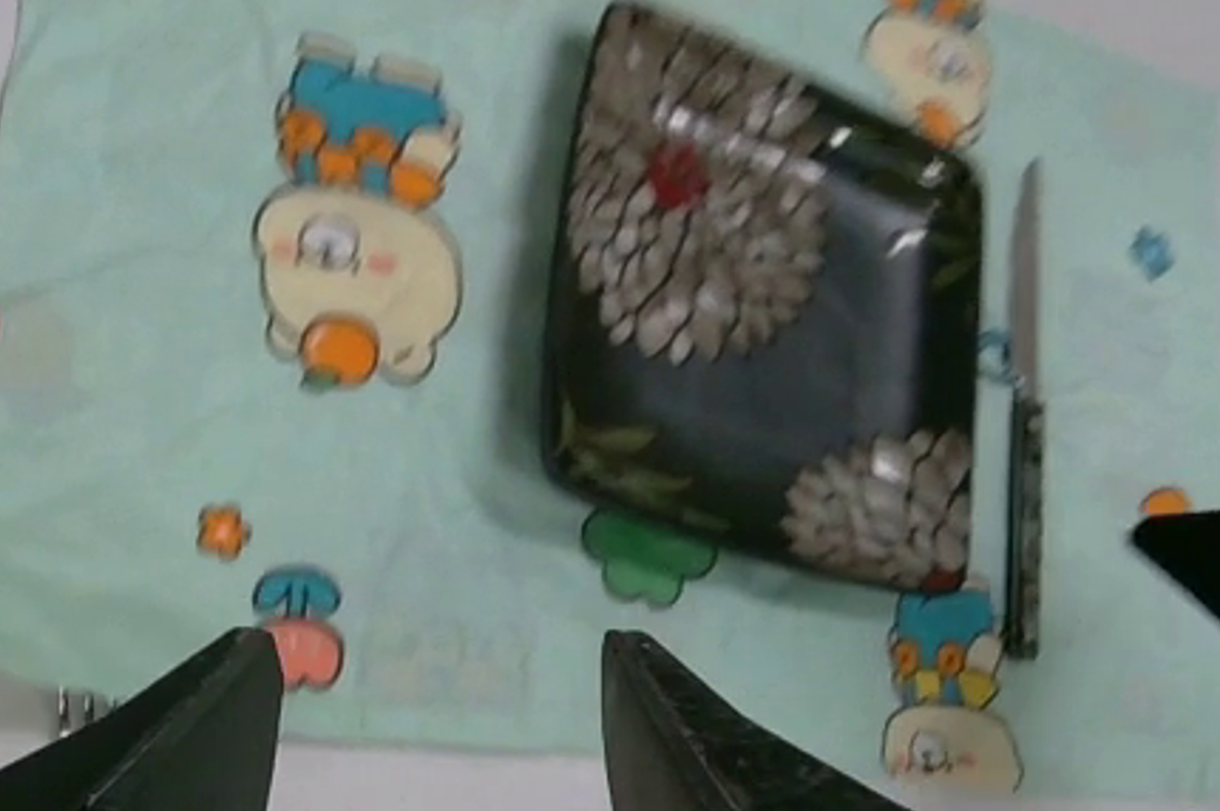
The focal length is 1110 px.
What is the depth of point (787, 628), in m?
0.42
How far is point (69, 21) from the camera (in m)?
0.34
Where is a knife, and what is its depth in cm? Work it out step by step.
Location: (1025, 231)
Endpoints: (1023, 659), (1028, 165)
Size in the image = √((1028 - 1023)² + (659 - 165)²) = 494 px
Real size ≈ 22.9 cm
Distance = focal length · real size / size in the image = 1110 · 22.9 / 494 = 51.5 cm
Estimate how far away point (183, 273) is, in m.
0.34
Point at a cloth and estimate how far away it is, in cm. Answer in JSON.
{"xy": [302, 58], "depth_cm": 36.8}
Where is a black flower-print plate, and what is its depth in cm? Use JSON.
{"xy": [761, 344], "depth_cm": 42.5}
